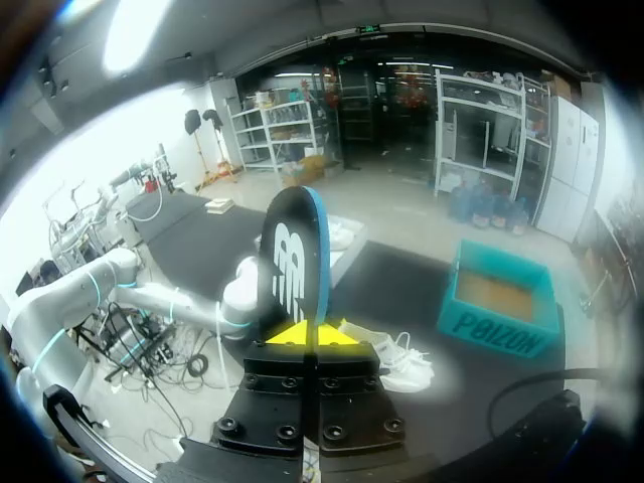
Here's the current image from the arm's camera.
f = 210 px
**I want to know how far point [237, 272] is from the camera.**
~0.64 m.

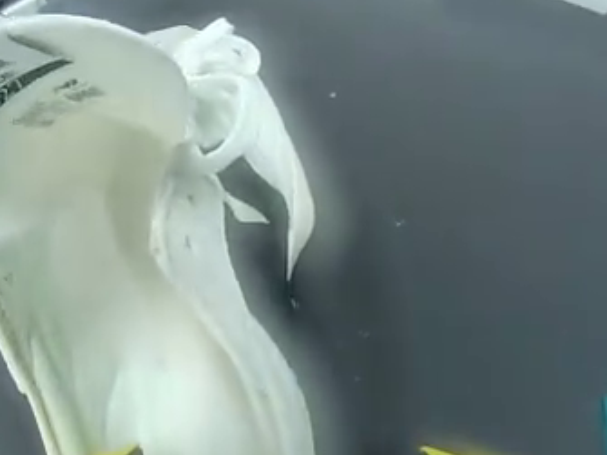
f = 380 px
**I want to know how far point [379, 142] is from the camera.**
~0.22 m.

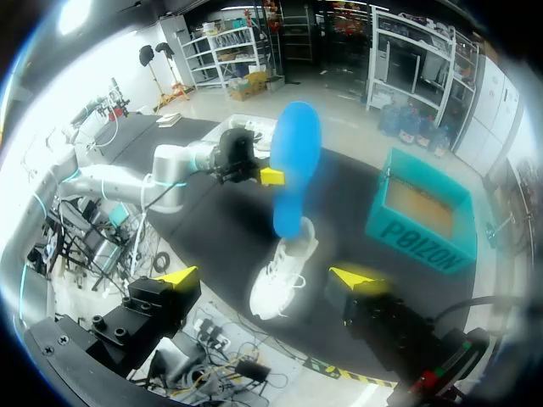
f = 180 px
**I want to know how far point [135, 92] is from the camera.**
~2.78 m.

